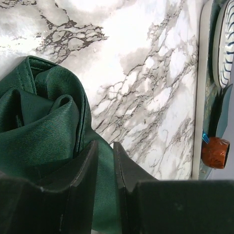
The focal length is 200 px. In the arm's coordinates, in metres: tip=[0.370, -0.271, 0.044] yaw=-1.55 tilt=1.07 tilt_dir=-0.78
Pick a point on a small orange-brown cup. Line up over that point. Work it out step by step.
Small orange-brown cup: pixel (215, 151)
Going straight down, the gripper lands at: (89, 142)
Error right in the image: about 0.391 m
Error up in the image: about -0.122 m
Image right, in the arm's axes = (cos(yaw), sin(yaw)) = (cos(-1.55), sin(-1.55)) = (0.021, -1.000)
Image up, in the arm's axes = (-sin(yaw), cos(yaw)) = (1.000, 0.021)
Move = error right * image right + error up * image up = 0.391 * (0.021, -1.000) + (-0.122) * (1.000, 0.021) = (-0.114, -0.394) m
Goal = tip + move = (0.370, -0.271) + (-0.114, -0.394) = (0.256, -0.665) m
Length of the move = sqrt((-0.114)^2 + (-0.394)^2) = 0.410 m
Lined up to begin with (within 0.02 m)? 0.410 >= 0.02, so no
